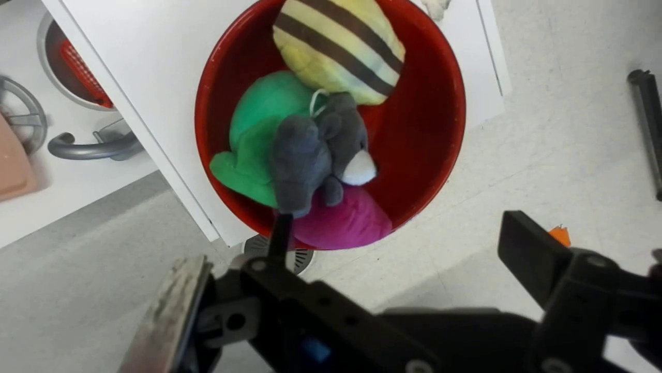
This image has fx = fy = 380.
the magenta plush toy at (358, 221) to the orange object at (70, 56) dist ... 24 inches.
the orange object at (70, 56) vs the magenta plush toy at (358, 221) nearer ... The magenta plush toy.
